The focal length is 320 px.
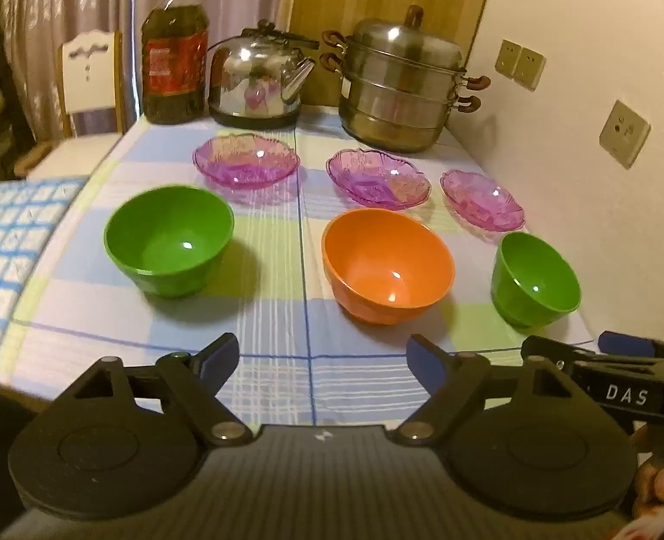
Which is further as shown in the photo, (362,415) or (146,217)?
(146,217)

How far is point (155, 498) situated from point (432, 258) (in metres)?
0.362

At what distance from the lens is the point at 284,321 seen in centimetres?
35.7

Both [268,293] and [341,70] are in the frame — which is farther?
[341,70]

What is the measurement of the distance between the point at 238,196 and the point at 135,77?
1.432m

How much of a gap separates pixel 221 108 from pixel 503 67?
0.698m

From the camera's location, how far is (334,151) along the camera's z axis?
65.1 cm

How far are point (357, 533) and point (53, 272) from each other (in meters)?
0.482

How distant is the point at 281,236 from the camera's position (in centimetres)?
45.2

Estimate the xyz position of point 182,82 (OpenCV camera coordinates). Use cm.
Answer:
(-33.1, -41.6, 56.7)

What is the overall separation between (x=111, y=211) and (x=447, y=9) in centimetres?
93.6

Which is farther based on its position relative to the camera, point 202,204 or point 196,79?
point 196,79

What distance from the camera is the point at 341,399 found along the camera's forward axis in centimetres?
29.6

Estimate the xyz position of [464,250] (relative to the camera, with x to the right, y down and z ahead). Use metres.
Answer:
(0.219, -0.031, 0.496)

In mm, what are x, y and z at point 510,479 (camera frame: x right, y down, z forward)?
(33, 38, 42)

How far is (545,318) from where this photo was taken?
33.7cm

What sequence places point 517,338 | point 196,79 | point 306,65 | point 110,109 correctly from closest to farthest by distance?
1. point 517,338
2. point 306,65
3. point 196,79
4. point 110,109

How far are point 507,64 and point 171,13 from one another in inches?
30.92

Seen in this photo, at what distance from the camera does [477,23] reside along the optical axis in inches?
25.49

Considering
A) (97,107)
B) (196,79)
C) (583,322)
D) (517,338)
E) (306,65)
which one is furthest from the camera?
(97,107)

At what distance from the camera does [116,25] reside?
1.019m

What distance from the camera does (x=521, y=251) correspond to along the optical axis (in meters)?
0.430

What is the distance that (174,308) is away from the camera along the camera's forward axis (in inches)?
13.21
